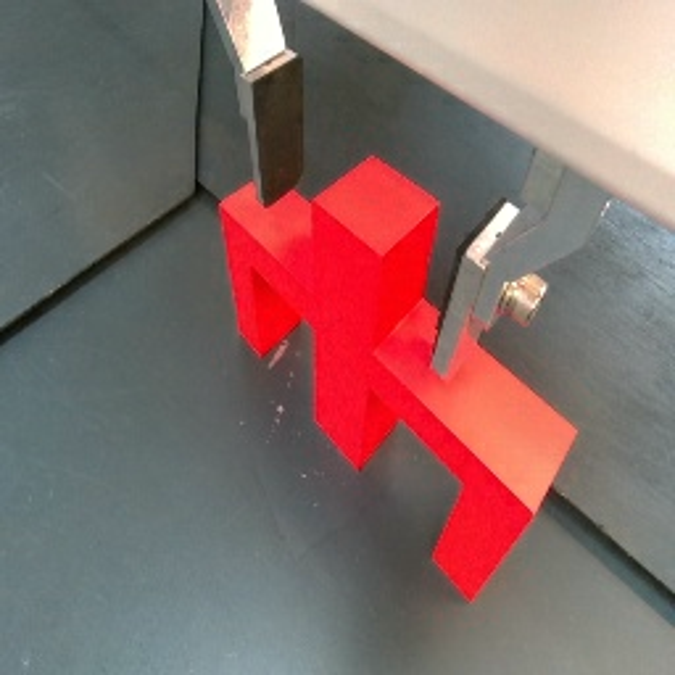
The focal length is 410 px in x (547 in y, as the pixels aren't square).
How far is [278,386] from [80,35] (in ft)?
0.678

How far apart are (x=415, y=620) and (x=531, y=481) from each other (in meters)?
0.074

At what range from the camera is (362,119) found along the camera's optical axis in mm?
237

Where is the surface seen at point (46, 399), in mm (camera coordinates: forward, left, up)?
(215, 149, -23)

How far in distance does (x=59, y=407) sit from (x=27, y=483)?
0.106 ft

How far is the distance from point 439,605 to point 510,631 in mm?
29

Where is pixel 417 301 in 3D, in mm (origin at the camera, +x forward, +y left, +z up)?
(160, -34, 11)

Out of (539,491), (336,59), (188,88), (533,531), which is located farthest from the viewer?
(188,88)

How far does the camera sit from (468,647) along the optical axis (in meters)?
0.162

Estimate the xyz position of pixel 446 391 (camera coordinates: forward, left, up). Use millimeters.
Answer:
(140, -40, -13)

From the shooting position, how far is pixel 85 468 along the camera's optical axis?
19.6cm

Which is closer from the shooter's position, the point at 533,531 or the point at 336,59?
the point at 533,531

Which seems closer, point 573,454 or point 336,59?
point 573,454

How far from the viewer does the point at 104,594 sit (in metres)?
0.169

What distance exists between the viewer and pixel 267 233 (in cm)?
17.9

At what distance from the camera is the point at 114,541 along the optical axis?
0.179 metres

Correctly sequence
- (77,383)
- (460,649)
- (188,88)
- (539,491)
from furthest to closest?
(188,88) > (77,383) > (460,649) > (539,491)

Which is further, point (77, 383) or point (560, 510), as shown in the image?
point (77, 383)

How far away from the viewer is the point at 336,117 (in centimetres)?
24.5

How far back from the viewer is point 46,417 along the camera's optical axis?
8.24 inches

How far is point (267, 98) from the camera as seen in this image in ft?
0.482

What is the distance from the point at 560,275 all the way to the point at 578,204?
114mm

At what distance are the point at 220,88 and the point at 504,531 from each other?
27.5 cm
